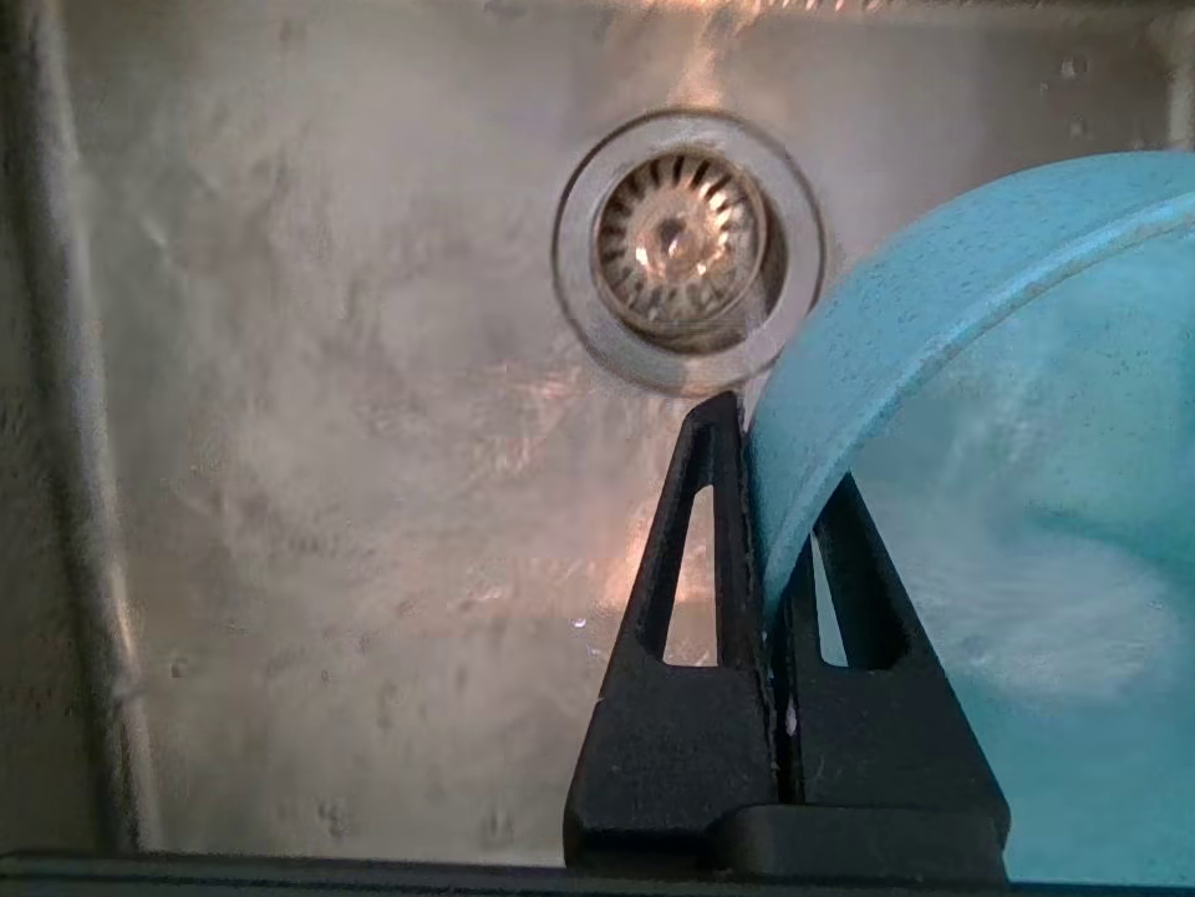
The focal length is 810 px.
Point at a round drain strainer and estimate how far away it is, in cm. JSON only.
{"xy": [680, 234], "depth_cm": 33.9}
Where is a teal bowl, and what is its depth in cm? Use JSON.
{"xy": [1122, 381], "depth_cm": 16.4}
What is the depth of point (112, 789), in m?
0.315
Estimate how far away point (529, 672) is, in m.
0.352
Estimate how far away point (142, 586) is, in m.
0.314
